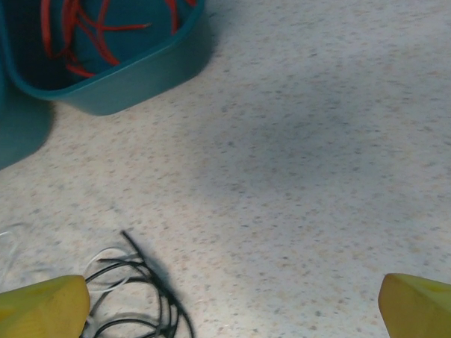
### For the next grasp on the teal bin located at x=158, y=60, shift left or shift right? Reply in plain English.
Going by the photo, left.

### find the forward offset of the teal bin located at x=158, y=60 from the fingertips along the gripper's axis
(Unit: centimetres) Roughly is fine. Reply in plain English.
15 centimeters.

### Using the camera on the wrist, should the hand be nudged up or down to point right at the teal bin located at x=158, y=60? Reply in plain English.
It's up.

